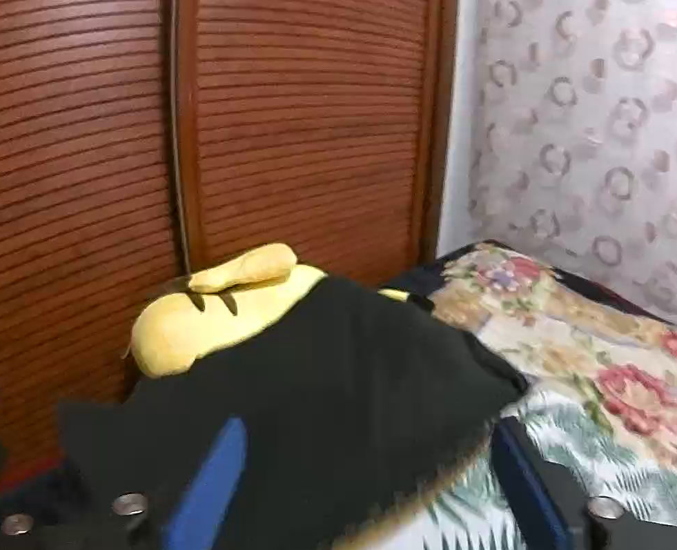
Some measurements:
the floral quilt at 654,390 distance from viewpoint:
760 mm
